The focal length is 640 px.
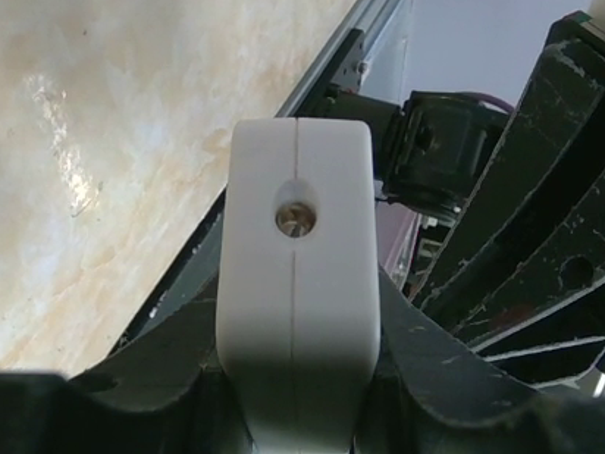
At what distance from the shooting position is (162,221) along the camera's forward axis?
0.331 m

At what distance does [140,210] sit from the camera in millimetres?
304

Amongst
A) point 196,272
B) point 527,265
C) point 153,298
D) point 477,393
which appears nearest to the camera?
point 477,393

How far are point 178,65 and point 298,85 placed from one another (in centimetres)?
18.4

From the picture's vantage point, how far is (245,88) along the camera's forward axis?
37.6cm

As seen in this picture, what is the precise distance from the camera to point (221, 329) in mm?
78

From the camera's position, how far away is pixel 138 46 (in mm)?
258

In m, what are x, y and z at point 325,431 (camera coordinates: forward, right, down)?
(0.097, 0.003, 0.030)

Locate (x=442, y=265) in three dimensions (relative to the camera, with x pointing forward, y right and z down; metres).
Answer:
(0.187, 0.041, 0.011)

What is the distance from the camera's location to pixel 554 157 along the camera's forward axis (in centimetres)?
16.5

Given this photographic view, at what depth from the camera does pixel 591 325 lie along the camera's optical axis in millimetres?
187

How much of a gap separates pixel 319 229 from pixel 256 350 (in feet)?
0.054

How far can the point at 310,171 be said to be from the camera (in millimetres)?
83

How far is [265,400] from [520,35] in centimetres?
73.3

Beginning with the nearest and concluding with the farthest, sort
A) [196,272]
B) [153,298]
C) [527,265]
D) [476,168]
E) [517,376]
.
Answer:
[527,265] → [517,376] → [153,298] → [196,272] → [476,168]

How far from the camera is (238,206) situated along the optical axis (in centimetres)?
8.2

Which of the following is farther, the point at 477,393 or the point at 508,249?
the point at 508,249

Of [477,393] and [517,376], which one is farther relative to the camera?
[517,376]

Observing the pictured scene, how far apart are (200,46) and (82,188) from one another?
97mm

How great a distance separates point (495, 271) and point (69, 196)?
6.41 inches

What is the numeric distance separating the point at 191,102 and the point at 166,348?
0.248m

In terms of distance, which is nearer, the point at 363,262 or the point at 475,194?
the point at 363,262

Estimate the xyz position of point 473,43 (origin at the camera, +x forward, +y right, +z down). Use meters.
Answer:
(0.758, 0.208, -0.224)
